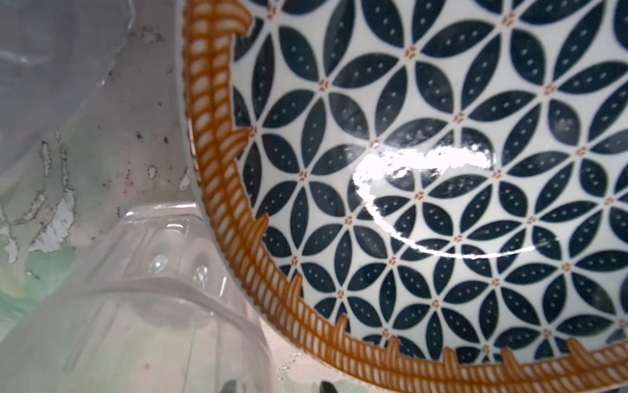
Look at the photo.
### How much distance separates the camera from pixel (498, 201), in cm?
Roughly 12.5 centimeters

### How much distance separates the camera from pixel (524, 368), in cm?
Roughly 13.2 centimeters

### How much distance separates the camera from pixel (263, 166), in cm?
Roughly 9.2 centimeters

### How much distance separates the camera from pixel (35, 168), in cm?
Roughly 10.8 centimeters

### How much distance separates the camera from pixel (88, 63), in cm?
Roughly 9.9 centimeters

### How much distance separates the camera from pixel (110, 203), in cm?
Roughly 11.9 centimeters

